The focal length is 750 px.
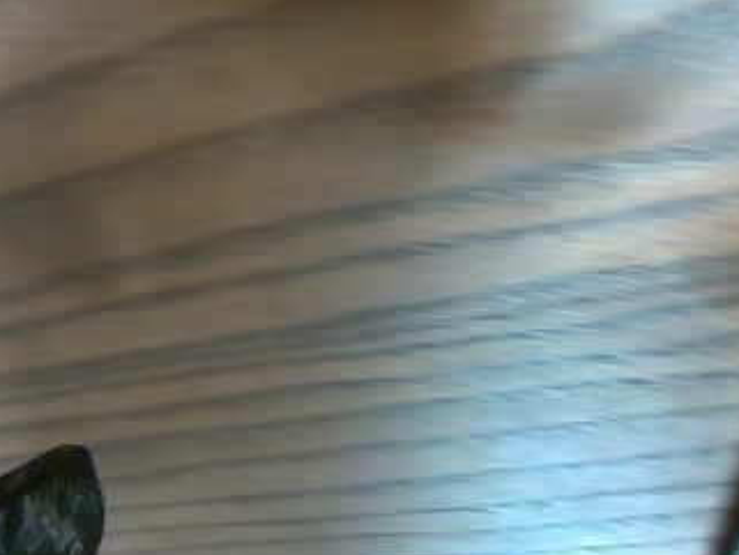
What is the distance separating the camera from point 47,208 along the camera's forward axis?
115mm

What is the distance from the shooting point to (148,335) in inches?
4.81

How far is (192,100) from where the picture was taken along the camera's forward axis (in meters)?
0.105

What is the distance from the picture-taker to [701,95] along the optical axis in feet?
0.311

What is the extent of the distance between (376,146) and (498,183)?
0.018 metres

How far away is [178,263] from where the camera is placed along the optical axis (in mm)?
116

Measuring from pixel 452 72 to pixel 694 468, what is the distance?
3.02 inches

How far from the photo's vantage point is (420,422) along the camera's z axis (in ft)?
0.404

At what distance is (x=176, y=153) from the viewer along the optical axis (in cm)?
10.8

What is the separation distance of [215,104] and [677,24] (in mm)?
63

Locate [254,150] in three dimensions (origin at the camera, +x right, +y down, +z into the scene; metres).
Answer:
(-0.016, -0.018, 0.107)

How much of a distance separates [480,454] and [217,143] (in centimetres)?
6.4

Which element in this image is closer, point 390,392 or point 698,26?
point 698,26

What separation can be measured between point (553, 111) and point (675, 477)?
0.066 m

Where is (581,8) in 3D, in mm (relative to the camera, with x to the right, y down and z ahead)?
(27, -35, 92)

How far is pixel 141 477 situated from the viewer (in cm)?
13.5

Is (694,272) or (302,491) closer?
(694,272)

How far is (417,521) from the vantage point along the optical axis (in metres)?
0.132

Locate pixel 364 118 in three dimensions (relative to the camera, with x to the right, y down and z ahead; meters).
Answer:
(0.000, -0.022, 0.103)

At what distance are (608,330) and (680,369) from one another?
14 mm
